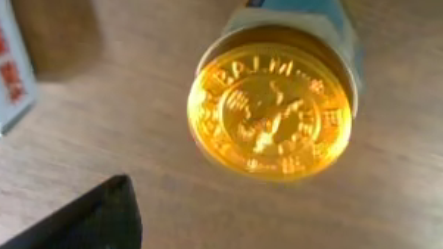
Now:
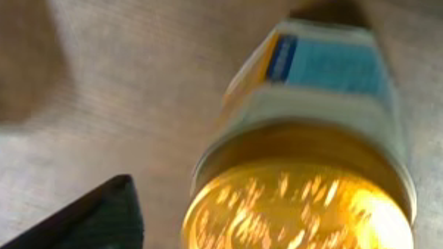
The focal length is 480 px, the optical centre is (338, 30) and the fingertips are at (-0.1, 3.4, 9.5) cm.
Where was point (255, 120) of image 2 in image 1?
[239, 28]
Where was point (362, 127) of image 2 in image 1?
[316, 33]
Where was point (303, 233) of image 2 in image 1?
[274, 99]
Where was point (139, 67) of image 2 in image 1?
[151, 19]
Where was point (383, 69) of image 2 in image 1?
[341, 11]
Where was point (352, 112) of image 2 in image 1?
[309, 23]
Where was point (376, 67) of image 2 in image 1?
[332, 3]
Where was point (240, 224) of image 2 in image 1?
[228, 96]
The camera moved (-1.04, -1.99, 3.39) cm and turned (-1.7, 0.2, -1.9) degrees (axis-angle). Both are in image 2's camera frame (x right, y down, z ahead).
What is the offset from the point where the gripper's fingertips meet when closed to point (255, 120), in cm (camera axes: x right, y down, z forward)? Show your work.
In image 1: (239, 28)
Lens distortion: small
With the camera's turn undone = (239, 28) rotated by (1.7, -0.2, 1.9) degrees = (238, 10)
Parallax in y = 10 − 120 = -110 px
Pixels from centre = 10 − 30 = -20 px
Depth = (focal length × move down − pixels from centre × move ahead) ÷ parallax = (480 × (-1.99) − (-20) × 3.39) ÷ (-110) = (-955.2 − (-67.8)) ÷ (-110) = -887.4 ÷ (-110) = 8.1 cm
Right of the camera = (x − centre x) × depth ÷ focal length = (255 − 338) × 8.1 ÷ 480 = -1.4 cm
Down from the camera = (y − centre y) × depth ÷ focal length = (120 − 30) × 8.1 ÷ 480 = 1.5 cm
Offset = (right, down, depth) − fingertips = (-1.4, 1.5, 8.1) − (-0.1, 3.4, 9.5) = (-1.3, -1.9, -1.4) cm
If I closed now, would that point be between the fingertips? no
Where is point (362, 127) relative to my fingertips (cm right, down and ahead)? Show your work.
In image 1: (316, 33)
Lens distortion: small
With the camera's turn undone = (316, 33) rotated by (1.7, -0.2, 1.9) degrees = (314, 18)
Parallax in y = 18 − 127 = -109 px
Pixels from centre = 18 − 30 = -12 px
Depth = (focal length × move down − pixels from centre × move ahead) ÷ parallax = (480 × (-1.99) − (-12) × 3.39) ÷ (-109) = (-955.2 − (-40.68)) ÷ (-109) = -914.52 ÷ (-109) = 8.4 cm
Right of the camera = (x − centre x) × depth ÷ focal length = (362 − 338) × 8.4 ÷ 480 = 0.4 cm
Down from the camera = (y − centre y) × depth ÷ focal length = (127 − 30) × 8.4 ÷ 480 = 1.7 cm
Offset = (right, down, depth) − fingertips = (0.4, 1.7, 8.4) − (-0.1, 3.4, 9.5) = (0.5, -1.7, -1.1) cm
If I closed now, would that point be between the fingertips? no
